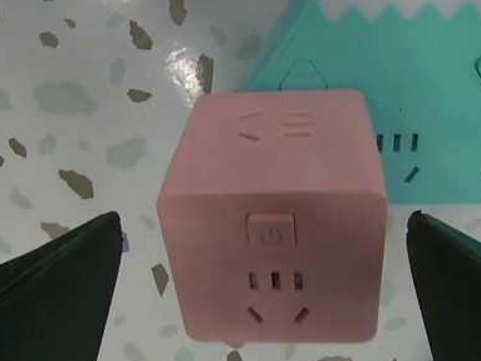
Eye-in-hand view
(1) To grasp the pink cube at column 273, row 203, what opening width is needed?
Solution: 5.8 centimetres
